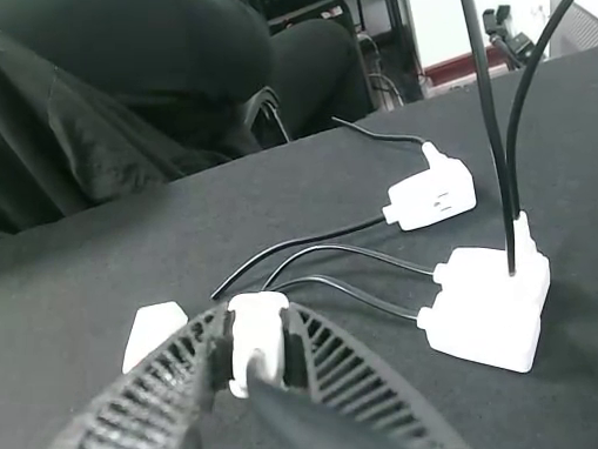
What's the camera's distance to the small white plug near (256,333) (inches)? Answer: About 4.6 inches from the camera.
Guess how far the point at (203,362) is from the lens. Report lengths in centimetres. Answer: About 10.6 centimetres from the camera.
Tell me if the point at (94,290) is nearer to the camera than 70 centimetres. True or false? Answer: true
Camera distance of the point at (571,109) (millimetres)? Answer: Approximately 342 millimetres.
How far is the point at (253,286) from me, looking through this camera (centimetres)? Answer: 34.7 centimetres or so.
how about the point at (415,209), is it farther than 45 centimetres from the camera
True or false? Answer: false
